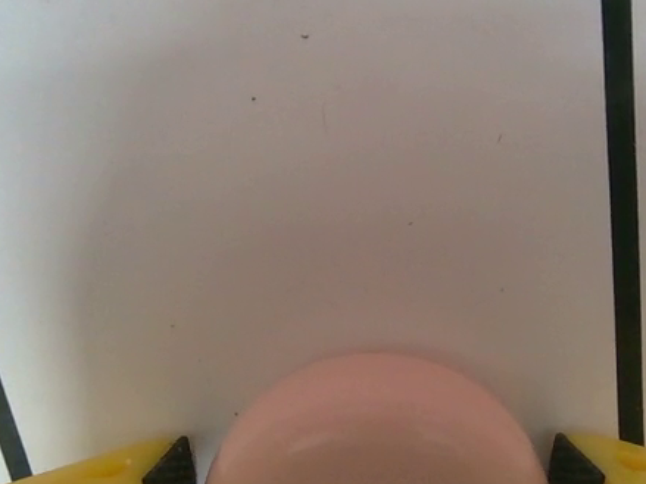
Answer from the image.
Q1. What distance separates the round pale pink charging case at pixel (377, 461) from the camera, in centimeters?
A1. Approximately 7.5 cm

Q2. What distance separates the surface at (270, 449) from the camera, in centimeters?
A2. Approximately 7.7 cm

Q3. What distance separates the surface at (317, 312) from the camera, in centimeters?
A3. Approximately 8.7 cm

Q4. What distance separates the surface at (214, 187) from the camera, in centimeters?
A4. Approximately 8.4 cm

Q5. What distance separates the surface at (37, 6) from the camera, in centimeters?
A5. Approximately 8.0 cm

